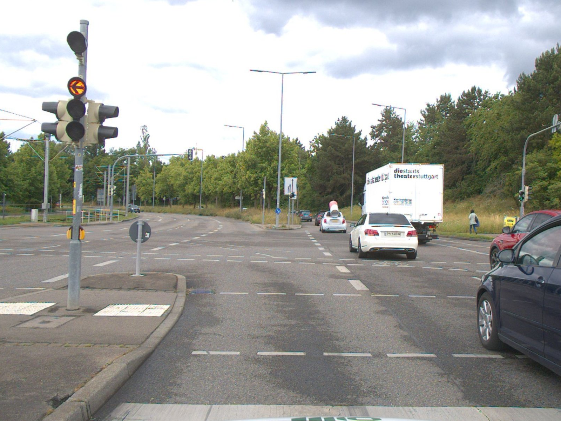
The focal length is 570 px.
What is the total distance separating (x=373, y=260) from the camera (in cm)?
1742

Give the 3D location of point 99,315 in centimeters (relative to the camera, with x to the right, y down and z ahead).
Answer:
(-243, 135, 778)

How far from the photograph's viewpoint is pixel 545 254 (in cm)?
526

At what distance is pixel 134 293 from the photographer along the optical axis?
9.80 meters

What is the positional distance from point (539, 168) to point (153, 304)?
46393 mm

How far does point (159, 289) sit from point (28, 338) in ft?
12.5

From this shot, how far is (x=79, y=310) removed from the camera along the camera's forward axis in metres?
8.12

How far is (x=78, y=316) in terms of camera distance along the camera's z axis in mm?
7834

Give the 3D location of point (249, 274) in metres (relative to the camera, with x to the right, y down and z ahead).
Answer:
(-0.68, 1.37, 12.79)

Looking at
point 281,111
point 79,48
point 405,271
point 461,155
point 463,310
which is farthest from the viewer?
point 461,155

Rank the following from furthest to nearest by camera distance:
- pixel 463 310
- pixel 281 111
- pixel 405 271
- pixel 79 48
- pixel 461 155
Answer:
pixel 461 155 > pixel 281 111 > pixel 405 271 > pixel 463 310 > pixel 79 48

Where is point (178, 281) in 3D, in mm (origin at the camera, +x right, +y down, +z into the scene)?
(-1926, 1275, 10801)

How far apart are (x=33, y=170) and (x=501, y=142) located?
59.0 metres

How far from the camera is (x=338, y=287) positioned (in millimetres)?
11080

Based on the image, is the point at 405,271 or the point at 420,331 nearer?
the point at 420,331

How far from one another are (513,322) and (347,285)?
5822 mm

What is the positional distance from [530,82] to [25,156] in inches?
2525

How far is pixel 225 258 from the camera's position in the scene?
56.2ft

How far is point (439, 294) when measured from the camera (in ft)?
33.9

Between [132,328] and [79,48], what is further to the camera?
[79,48]

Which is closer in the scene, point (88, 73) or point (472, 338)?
point (472, 338)

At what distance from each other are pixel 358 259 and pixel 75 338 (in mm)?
11969

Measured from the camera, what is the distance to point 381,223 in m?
17.0
